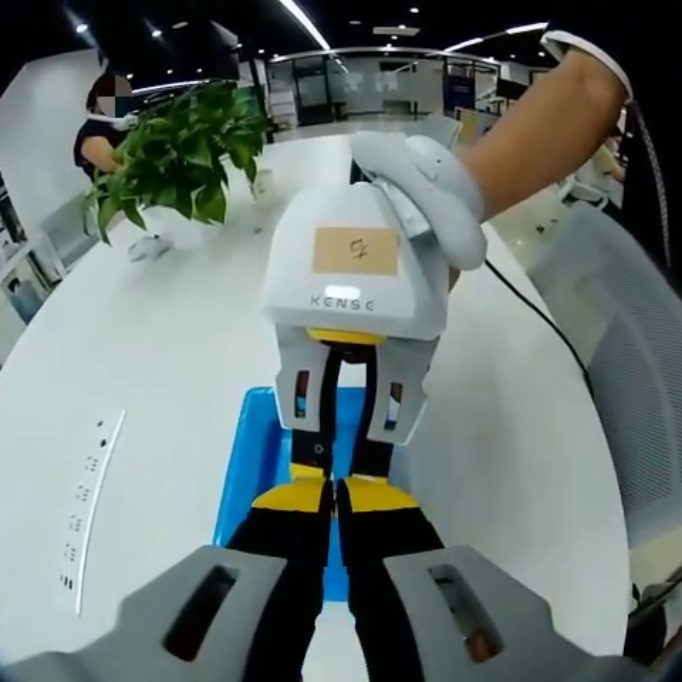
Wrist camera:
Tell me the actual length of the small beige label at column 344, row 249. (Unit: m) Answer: 0.025 m.
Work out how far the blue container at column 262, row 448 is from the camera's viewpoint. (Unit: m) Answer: 0.260 m.
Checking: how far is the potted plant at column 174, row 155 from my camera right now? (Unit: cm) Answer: 36.0 cm.
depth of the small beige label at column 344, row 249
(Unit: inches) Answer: 3.4 in.
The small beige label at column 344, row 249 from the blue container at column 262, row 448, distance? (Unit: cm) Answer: 22.5 cm.
